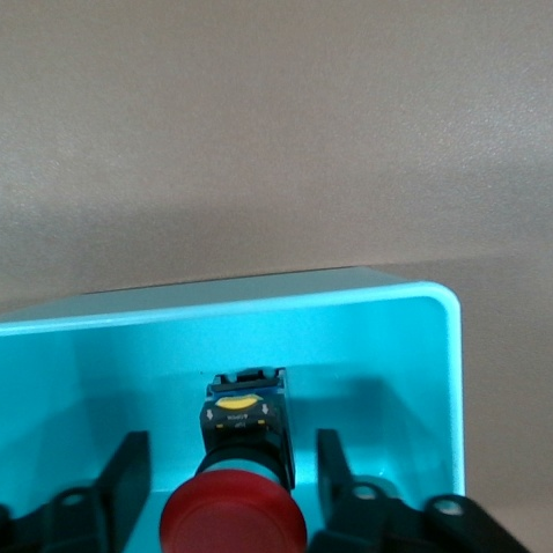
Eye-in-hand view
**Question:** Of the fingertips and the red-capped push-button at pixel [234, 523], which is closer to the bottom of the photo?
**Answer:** The red-capped push-button at pixel [234, 523].

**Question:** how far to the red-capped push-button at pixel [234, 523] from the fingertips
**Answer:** Approximately 2.3 inches.

